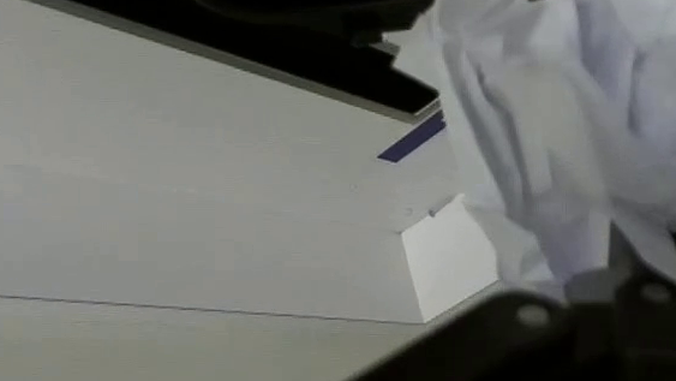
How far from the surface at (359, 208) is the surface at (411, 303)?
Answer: 112 mm
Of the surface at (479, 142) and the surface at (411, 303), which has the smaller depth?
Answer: The surface at (479, 142)
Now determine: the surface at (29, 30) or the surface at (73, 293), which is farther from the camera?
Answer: The surface at (73, 293)
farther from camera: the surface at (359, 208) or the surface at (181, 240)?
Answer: The surface at (359, 208)
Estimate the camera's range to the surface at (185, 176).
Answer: 734 mm
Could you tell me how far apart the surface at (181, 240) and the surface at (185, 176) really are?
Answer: 52 mm
